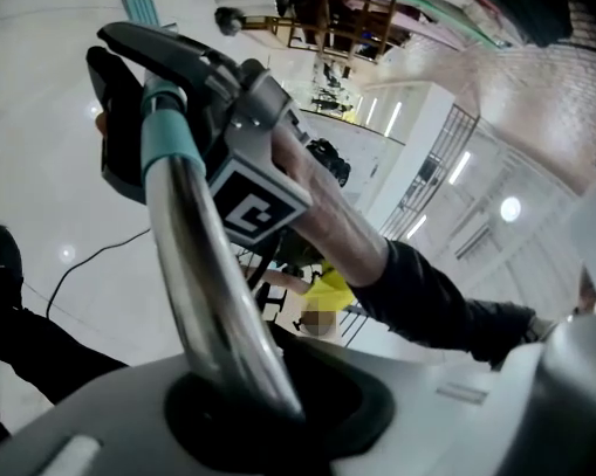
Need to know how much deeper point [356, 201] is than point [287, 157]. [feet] 11.6 ft
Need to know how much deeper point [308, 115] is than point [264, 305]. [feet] 3.5 ft
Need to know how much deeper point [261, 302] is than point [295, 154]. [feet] 4.2 ft
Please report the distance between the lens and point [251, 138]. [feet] 0.4 ft
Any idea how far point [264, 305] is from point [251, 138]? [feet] 4.9 ft
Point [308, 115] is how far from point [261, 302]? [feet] 8.9 ft
